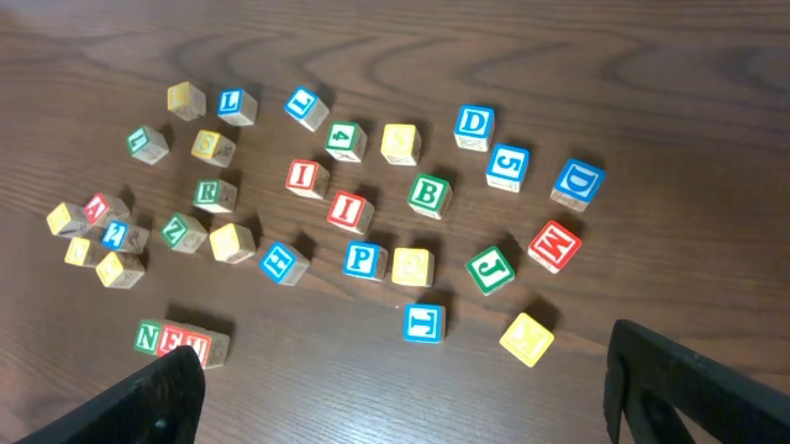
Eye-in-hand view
Operator: Where would you grab the yellow block @ x=527, y=339, its right or left side, to pull it in toward the middle of the image?
Robot: left
Operator: If the yellow block @ x=527, y=339 were knocked straight sideways toward the closer of the photo's left and right edges, which edge would it head for, left or right?
Robot: right
